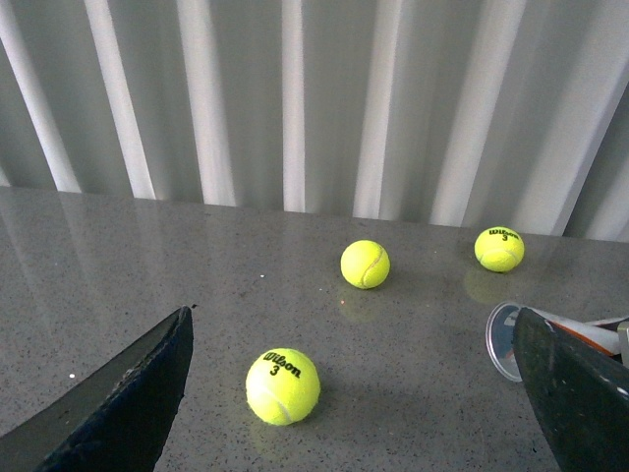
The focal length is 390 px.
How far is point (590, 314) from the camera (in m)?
0.524
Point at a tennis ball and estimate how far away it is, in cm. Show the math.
Location: (282, 379)
Edge pixels: (256, 360), (309, 413)
Apparent size = √((309 − 256)² + (413 − 360)²) = 75 px
Actual size ≈ 6.7 cm
Depth = focal length × actual size / apparent size = 390 × 6.7 / 75 = 34.8 cm
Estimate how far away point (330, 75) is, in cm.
61.8
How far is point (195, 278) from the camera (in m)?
0.554
